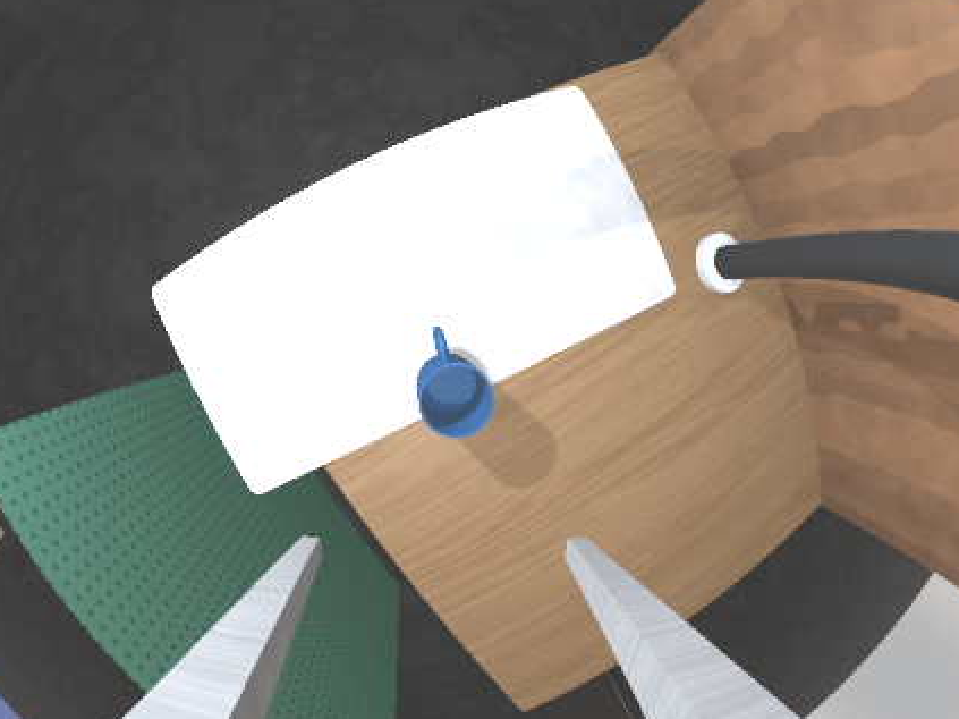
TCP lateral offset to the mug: 3.1cm to the right
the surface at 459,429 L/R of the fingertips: right
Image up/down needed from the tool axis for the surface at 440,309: up
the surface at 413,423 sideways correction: 1.7cm to the left
